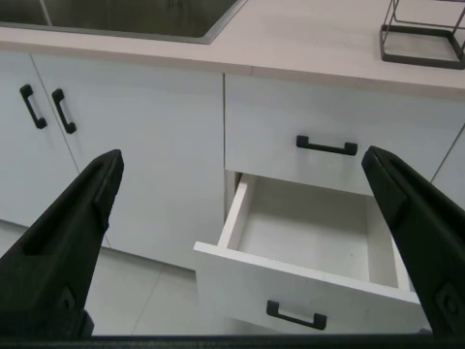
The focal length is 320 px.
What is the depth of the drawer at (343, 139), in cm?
52.3
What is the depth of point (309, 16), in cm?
68.2
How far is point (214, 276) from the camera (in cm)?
55.6
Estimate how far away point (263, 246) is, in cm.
72.3
